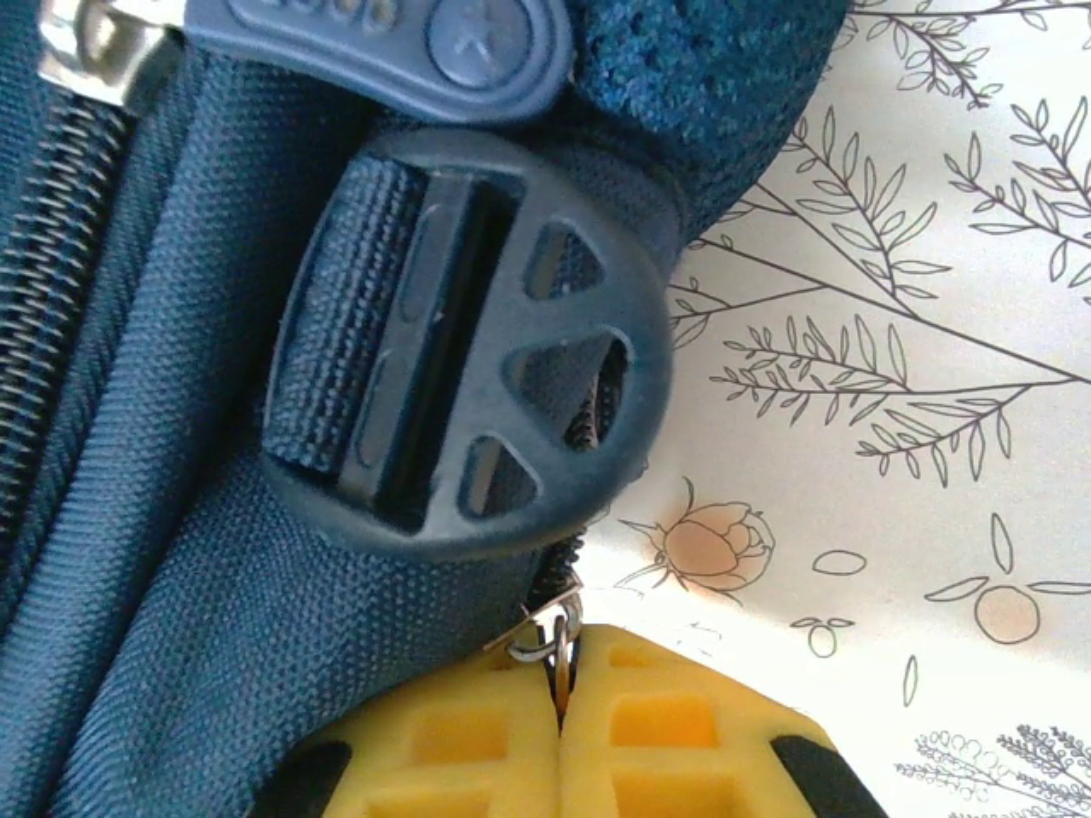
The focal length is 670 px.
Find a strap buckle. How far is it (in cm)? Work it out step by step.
Pixel: (445, 408)
Opposite edges: (424, 557), (553, 169)
Span in pixels = √((553 − 424)² + (557 − 169)²) = 409 px
True span ≈ 3.9 cm
Depth = focal length × true span / span in pixels = 670 × 3.9 / 409 = 6.4 cm
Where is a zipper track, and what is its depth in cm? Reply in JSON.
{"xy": [58, 225], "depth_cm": 6.5}
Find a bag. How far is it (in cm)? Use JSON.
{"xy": [232, 561], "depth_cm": 6.8}
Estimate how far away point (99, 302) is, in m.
0.067
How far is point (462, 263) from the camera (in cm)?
6.4
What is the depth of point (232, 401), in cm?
7.0
